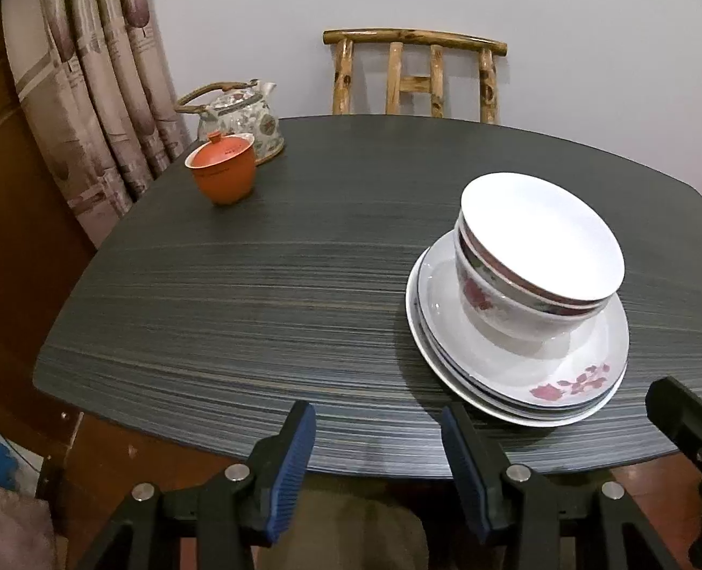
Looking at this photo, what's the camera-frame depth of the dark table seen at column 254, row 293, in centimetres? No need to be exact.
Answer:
Approx. 27cm.
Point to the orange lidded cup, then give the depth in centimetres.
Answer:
column 221, row 172, 34cm
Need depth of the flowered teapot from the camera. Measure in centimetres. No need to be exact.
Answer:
Approx. 41cm.
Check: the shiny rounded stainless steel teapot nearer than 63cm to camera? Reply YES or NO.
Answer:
I can't spot any shiny rounded stainless steel teapot.
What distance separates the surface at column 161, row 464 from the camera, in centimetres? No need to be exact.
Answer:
Approx. 68cm.
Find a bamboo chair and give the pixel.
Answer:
column 418, row 78
